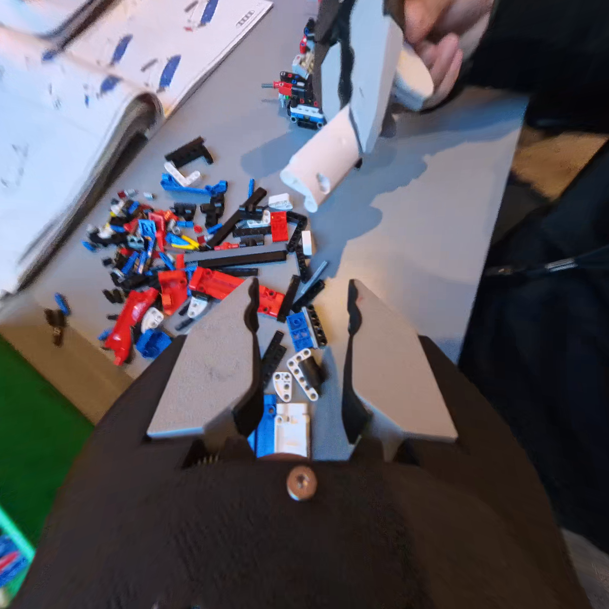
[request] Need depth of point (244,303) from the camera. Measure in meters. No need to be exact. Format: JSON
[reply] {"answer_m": 0.11}
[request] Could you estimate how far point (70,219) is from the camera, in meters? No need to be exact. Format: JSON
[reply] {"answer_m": 0.26}
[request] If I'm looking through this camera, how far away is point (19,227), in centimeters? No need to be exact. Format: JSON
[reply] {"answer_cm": 26}
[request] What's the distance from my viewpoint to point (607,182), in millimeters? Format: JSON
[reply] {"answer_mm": 213}
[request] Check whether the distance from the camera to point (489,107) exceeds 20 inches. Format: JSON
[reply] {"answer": false}
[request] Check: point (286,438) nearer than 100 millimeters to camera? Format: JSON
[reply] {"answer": false}
